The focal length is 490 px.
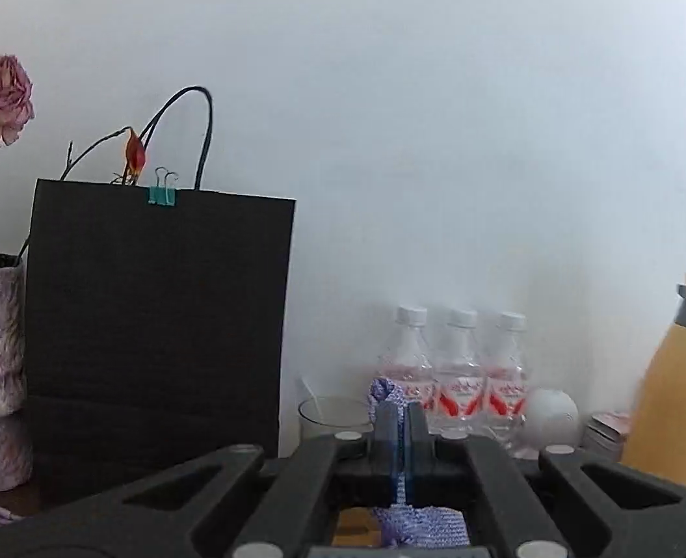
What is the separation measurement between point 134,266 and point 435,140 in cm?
35.0

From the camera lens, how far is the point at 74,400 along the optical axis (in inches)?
15.61

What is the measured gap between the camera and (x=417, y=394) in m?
0.513

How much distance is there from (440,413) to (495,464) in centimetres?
45.9

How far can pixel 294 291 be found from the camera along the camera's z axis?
53.1 cm

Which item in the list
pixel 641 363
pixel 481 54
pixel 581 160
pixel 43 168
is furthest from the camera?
pixel 641 363

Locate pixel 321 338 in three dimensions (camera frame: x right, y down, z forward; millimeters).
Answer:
(-25, 67, 544)

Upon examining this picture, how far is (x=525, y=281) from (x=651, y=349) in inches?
10.86

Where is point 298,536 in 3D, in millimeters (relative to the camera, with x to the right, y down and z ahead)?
(-7, 38, 64)

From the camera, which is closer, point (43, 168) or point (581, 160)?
point (43, 168)

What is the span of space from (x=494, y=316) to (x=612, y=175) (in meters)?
0.266

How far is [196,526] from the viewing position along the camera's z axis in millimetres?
67

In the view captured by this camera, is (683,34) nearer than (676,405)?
No

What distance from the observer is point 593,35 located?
54.8 cm

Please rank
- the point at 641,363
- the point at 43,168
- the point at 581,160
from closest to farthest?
the point at 43,168 → the point at 581,160 → the point at 641,363

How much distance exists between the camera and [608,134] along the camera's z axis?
57.4cm

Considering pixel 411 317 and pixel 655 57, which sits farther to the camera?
pixel 655 57

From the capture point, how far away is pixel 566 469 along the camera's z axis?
0.264 ft

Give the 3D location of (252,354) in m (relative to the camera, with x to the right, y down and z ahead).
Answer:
(-0.079, 0.065, 0.414)

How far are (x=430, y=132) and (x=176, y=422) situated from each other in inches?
16.02

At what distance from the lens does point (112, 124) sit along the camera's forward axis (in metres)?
0.469

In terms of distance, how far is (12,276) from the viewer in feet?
1.310

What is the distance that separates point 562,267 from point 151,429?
520 mm
